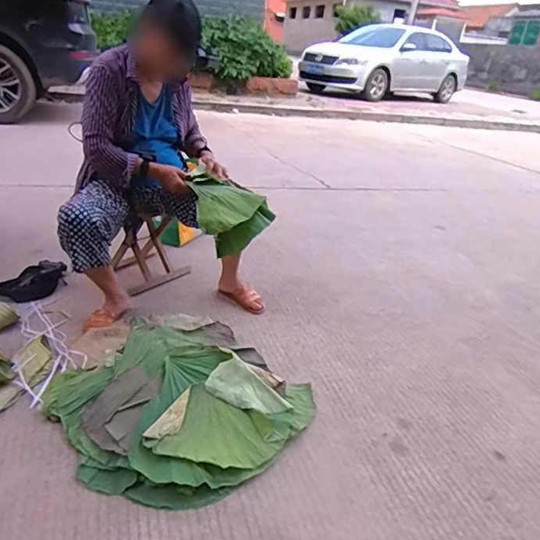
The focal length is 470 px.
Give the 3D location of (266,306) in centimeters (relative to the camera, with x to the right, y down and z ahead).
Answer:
(-1.6, 14.4, 187.1)

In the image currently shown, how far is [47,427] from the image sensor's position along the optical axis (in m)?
1.186

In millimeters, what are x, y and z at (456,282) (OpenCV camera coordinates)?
(921, 63, 2343)

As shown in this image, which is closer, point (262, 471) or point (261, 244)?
point (262, 471)

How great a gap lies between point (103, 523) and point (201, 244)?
1.513m

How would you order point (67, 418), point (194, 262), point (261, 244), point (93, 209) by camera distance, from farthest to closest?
point (261, 244), point (194, 262), point (93, 209), point (67, 418)

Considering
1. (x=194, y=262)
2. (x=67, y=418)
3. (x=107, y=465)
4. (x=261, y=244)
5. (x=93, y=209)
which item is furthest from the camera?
(x=261, y=244)

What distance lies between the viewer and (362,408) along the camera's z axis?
1415 mm

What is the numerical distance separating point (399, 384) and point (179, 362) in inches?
28.92

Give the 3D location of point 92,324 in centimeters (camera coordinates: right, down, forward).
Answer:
(-61.2, 19.0, 160.0)

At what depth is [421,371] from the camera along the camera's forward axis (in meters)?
1.633

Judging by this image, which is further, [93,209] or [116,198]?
[116,198]

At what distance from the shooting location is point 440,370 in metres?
1.661

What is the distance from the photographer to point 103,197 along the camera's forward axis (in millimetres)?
1522

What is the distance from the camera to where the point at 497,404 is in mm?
1539

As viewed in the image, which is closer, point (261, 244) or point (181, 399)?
point (181, 399)

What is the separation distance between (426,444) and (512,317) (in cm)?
105.8

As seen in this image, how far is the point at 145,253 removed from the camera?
6.691ft

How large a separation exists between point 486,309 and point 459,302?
0.383 feet

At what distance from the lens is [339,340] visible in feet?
5.704

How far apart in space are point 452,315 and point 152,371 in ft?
4.397

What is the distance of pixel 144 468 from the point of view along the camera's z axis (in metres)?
1.041

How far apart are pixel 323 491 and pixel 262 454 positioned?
0.170 meters
